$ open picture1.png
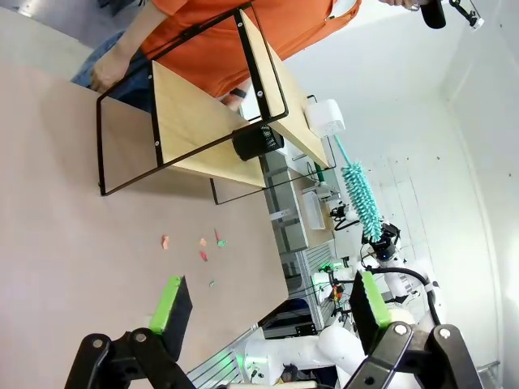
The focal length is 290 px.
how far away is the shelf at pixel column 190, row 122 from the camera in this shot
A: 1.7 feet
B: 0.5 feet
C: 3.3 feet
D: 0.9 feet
A
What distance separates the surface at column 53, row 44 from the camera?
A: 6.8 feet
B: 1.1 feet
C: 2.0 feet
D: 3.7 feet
D
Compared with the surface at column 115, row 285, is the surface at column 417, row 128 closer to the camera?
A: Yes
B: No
B
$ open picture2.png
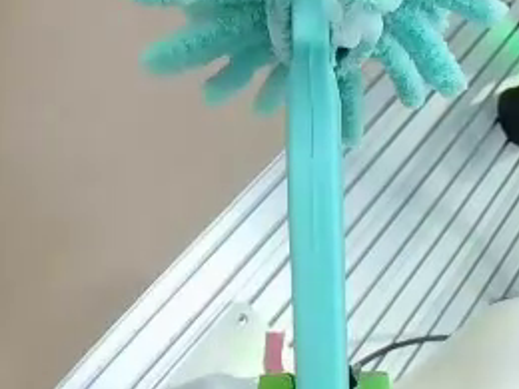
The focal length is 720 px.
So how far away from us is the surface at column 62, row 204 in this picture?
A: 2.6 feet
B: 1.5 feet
B
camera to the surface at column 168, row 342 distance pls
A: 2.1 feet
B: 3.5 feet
A
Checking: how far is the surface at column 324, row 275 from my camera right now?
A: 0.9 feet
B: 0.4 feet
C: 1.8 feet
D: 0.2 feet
B
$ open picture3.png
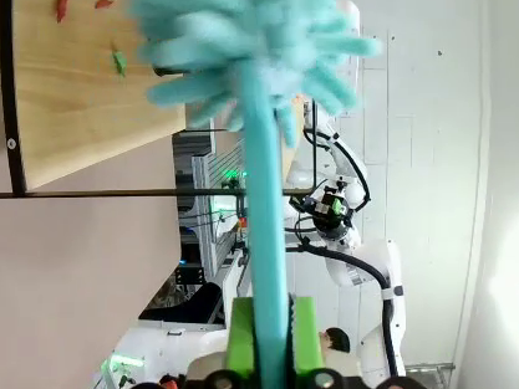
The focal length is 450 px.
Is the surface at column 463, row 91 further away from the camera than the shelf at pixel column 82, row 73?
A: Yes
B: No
A
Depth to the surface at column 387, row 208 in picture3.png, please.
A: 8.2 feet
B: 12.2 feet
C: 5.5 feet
B
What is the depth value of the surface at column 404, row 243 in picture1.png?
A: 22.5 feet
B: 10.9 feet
B
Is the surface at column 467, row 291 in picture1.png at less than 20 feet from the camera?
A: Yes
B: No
A
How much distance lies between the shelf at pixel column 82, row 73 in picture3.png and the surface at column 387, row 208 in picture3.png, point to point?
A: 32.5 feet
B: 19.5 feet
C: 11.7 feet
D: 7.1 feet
C
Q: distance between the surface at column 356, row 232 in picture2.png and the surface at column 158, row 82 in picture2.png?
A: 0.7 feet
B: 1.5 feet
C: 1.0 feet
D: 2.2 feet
C
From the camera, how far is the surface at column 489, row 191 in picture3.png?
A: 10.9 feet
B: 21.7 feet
A
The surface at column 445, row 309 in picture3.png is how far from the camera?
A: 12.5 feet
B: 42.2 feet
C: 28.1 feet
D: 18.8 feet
A
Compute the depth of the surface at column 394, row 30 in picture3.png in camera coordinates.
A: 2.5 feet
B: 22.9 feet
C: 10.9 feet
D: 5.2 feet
C
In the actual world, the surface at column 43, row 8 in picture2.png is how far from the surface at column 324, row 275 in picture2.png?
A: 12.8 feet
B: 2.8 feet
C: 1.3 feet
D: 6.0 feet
C
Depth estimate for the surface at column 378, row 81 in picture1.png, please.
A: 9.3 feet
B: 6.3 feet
A
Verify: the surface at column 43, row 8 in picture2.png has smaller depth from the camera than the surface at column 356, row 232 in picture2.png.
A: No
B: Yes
B
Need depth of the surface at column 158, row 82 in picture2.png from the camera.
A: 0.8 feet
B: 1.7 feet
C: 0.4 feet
B
